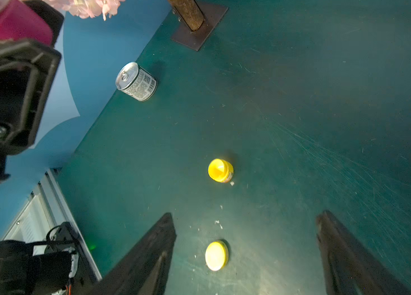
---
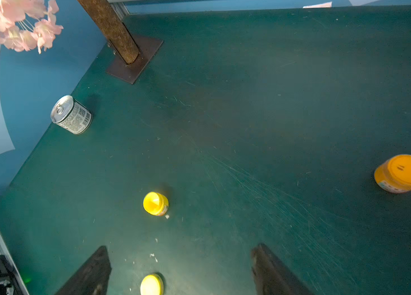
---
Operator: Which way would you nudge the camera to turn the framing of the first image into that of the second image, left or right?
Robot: right
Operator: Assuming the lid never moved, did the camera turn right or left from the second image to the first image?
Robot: left
